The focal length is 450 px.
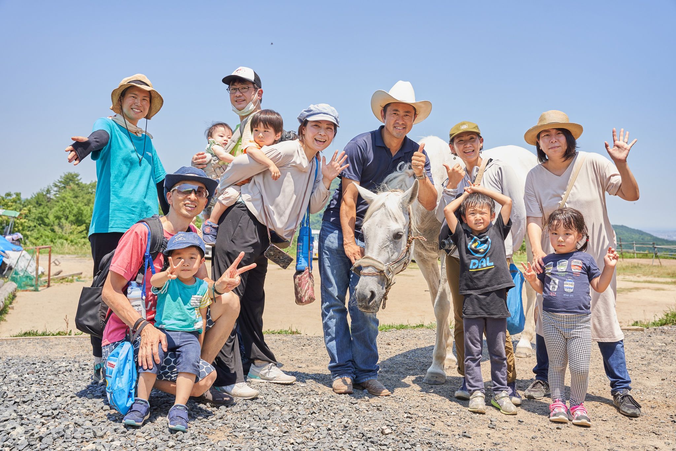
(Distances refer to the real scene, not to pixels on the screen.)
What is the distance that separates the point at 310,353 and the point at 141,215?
2974 millimetres

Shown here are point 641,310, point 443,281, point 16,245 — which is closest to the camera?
point 443,281

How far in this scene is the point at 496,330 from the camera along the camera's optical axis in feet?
12.5

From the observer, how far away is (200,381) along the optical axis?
3186 mm

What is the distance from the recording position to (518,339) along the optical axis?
281 inches

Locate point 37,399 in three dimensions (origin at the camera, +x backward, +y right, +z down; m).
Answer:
(-3.46, -2.32, 1.34)

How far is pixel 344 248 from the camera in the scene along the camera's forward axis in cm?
407

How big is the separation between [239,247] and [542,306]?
274cm

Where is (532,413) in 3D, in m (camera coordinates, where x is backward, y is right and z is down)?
(-3.79, 1.64, 1.59)

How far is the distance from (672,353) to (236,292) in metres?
5.57

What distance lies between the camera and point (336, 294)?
425cm

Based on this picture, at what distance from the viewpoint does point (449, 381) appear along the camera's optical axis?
189 inches

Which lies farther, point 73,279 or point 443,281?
point 73,279

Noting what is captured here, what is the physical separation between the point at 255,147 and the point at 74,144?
1.42m

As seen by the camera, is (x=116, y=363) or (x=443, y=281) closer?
(x=116, y=363)

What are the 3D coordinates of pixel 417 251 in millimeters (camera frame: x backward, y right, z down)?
(-5184, 916, 297)

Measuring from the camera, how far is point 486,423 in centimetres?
353

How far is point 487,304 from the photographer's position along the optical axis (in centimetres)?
383

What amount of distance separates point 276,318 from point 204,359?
618 cm

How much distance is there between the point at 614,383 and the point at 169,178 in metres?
4.09

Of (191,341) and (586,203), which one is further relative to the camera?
(586,203)

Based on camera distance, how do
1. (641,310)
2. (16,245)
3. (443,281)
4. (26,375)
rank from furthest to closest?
(16,245) > (641,310) > (443,281) > (26,375)

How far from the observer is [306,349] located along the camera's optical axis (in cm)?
619
